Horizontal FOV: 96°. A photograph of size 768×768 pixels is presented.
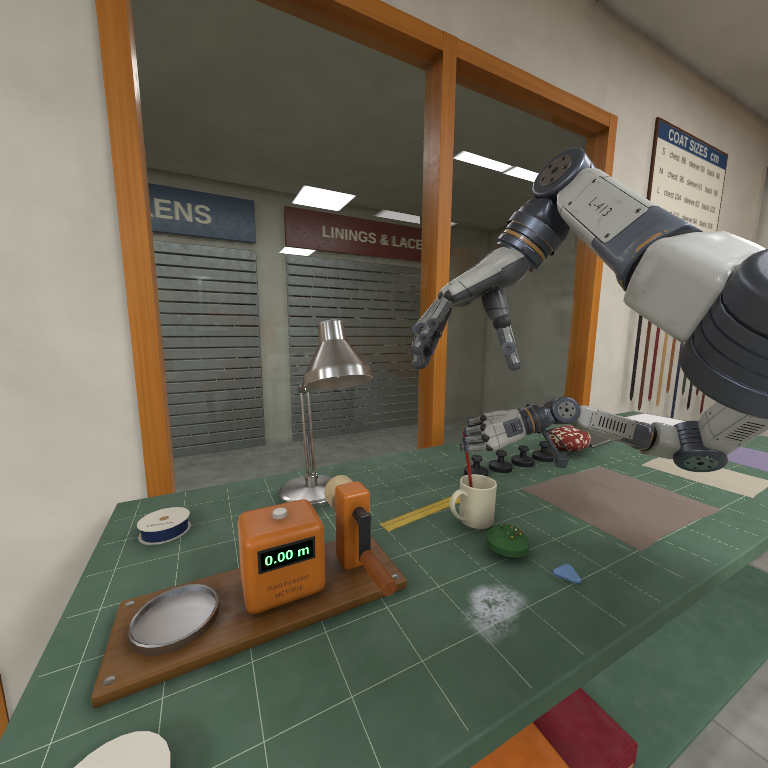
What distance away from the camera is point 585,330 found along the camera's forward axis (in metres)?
1.80

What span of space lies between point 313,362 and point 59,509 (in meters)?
0.84

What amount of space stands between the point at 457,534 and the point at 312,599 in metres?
0.34

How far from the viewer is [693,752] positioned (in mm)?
1066

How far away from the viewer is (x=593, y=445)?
130.2 centimetres

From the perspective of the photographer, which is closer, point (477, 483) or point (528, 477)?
point (477, 483)

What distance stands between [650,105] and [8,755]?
2882 millimetres

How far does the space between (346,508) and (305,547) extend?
0.09 m

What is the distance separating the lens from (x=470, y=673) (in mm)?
440

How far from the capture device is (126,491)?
95.7 centimetres

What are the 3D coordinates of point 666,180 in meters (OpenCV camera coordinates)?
(1.552, -1.118, 1.897)

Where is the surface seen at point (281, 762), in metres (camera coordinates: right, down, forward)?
(-0.103, 0.382, 0.349)

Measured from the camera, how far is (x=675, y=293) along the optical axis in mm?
235

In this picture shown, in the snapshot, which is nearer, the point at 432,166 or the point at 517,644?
the point at 517,644

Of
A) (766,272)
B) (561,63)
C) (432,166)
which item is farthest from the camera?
(561,63)

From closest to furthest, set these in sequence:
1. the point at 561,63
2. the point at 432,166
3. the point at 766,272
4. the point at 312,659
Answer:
the point at 766,272 → the point at 312,659 → the point at 432,166 → the point at 561,63

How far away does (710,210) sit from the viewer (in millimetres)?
2157

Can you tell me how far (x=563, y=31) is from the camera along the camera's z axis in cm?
143.9

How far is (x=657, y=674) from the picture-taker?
1002 millimetres

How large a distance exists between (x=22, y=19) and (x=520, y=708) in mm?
1539

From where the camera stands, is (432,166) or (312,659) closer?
(312,659)

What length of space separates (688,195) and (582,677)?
2639mm

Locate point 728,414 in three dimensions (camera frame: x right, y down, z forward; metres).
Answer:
(0.590, 0.052, 0.591)
